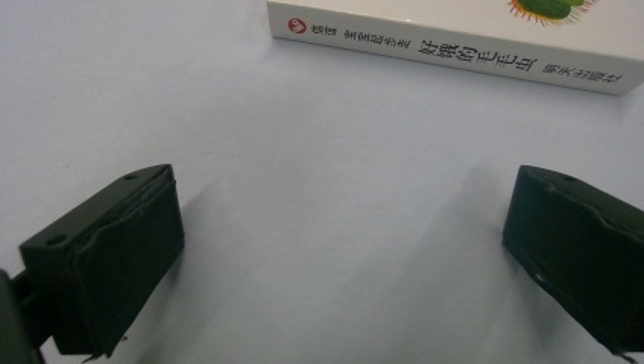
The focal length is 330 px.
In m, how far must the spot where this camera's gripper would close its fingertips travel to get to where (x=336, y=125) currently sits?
0.03

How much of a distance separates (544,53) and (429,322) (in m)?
0.10

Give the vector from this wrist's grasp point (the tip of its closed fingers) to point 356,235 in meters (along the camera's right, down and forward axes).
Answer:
(0.000, 0.009, -0.016)

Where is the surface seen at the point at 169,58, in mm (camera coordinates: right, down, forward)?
(-58, -47, 126)

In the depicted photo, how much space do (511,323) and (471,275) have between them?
15 millimetres

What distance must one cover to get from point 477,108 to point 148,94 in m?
0.12

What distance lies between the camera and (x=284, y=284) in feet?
0.30

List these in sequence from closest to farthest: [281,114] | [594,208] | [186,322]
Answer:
[594,208], [186,322], [281,114]

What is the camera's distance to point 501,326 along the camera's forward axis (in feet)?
0.29

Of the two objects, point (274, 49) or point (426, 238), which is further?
point (274, 49)

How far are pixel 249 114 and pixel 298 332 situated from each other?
0.238ft

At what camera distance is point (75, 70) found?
0.402 feet

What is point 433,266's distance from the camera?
0.09 m

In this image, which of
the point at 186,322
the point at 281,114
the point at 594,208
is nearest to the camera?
the point at 594,208

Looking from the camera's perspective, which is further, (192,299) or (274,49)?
(274,49)

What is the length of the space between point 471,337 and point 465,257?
0.02m

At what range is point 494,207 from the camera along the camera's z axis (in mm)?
101

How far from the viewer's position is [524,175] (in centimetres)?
7.7

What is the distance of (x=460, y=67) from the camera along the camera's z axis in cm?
12.5

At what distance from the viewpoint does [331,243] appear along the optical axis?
0.10 metres

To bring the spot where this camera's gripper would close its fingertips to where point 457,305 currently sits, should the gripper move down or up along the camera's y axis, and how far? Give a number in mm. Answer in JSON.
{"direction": "down", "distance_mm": 27}

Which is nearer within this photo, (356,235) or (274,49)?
(356,235)

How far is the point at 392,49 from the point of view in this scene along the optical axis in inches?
4.89

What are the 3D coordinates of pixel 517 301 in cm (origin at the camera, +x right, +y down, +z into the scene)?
(5.4, 3.3, 9.0)

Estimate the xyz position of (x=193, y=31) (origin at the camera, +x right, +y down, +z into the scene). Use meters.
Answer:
(-0.051, -0.061, 0.132)

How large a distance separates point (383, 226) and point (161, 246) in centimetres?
6.0

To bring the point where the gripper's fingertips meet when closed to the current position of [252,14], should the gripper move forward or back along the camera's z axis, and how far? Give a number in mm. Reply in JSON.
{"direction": "forward", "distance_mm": 23}
